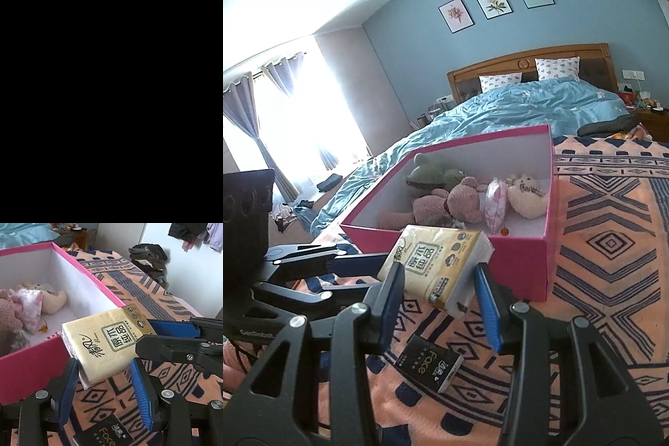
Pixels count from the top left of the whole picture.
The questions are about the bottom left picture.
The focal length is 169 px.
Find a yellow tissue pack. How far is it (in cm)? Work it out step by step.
Pixel: (107, 342)
Edge pixels: (98, 313), (124, 370)
Apparent size = sqrt((124 - 98)^2 + (370 - 313)^2) = 63 px
Actual size: about 5.1 cm
Depth = focal length * actual size / apparent size = 169 * 5.1 / 63 = 13.7 cm
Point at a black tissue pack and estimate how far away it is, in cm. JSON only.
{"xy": [101, 441], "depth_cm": 16.3}
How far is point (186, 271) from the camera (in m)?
1.435
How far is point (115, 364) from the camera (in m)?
0.120
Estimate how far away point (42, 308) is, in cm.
28.5
